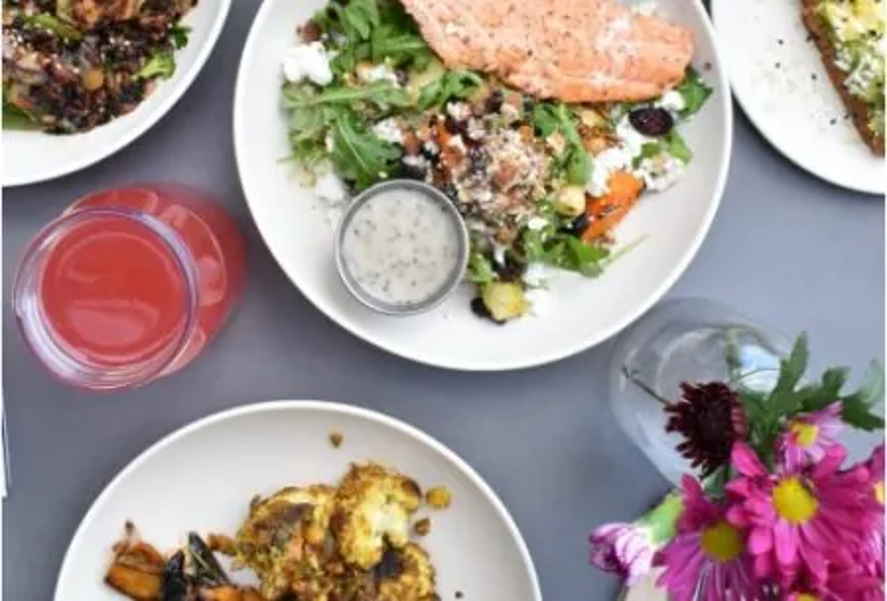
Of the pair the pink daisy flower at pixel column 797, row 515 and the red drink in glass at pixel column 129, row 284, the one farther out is the red drink in glass.
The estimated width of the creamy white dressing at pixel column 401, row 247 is 6 centimeters.
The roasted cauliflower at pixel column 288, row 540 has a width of 6 centimeters.
